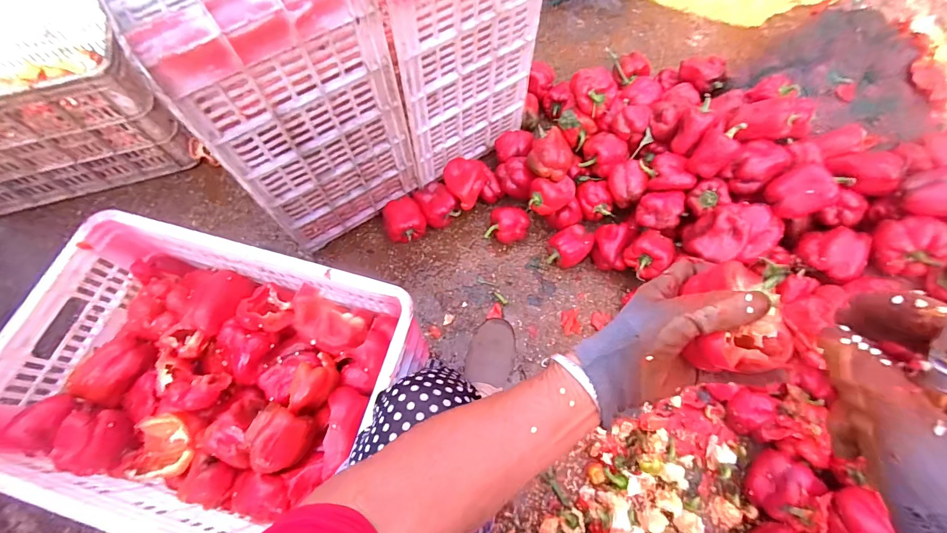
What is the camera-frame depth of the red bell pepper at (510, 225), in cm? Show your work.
Edge pixels: (486, 230), (528, 230)
Real size across the line of sight ≈ 9.5 cm
Apparent size = 528 − 486 = 42 px
Focal length ≈ 400 px
Depth = focal length × real size / apparent size = 400 × 9.5 / 42 = 90.5 cm
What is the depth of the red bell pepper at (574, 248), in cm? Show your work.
Edge pixels: (548, 243), (594, 243)
Real size across the line of sight ≈ 10.1 cm
Apparent size = 594 − 548 = 46 px
Depth = focal length × real size / apparent size = 400 × 10.1 / 46 = 87.8 cm
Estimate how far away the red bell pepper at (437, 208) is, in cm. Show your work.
Edge pixels: (427, 185), (448, 225)
Real size across the line of sight ≈ 10.2 cm
Apparent size = √((448 − 427)² + (225 − 185)²) = 45 px
Depth = focal length × real size / apparent size = 400 × 10.2 / 45 = 90.7 cm
